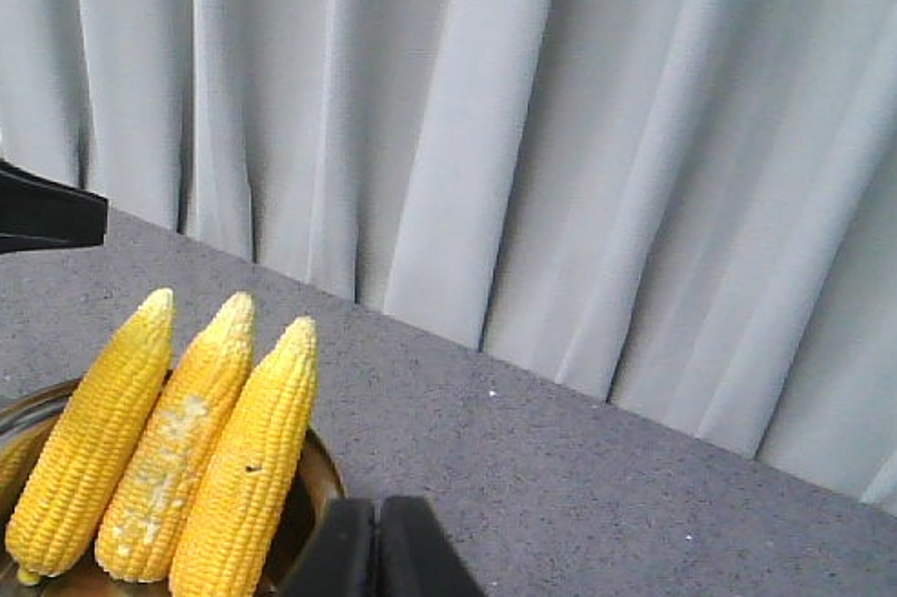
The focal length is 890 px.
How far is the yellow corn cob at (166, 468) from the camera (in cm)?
51.7
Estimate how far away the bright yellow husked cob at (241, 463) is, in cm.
51.0
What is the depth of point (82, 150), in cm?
96.0
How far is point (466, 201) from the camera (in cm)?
74.1
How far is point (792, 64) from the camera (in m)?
0.588
